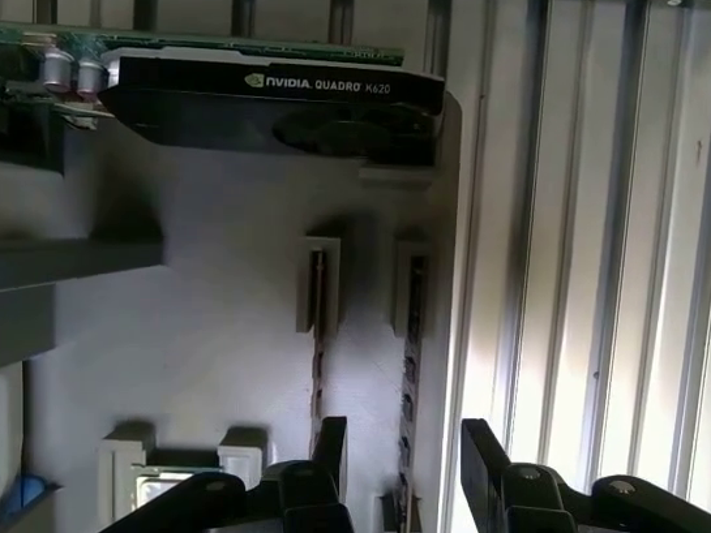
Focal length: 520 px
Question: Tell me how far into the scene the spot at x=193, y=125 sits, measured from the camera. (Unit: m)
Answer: About 0.154 m

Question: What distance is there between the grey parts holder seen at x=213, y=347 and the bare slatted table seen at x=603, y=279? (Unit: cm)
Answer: About 16.3 cm

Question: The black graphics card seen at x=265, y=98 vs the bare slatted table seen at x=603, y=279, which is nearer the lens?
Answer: The black graphics card

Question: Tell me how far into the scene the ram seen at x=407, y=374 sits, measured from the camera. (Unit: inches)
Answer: About 8.0 in

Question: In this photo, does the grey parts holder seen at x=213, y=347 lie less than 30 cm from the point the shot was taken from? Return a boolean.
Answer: True

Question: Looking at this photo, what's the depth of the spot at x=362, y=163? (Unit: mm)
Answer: About 203 mm

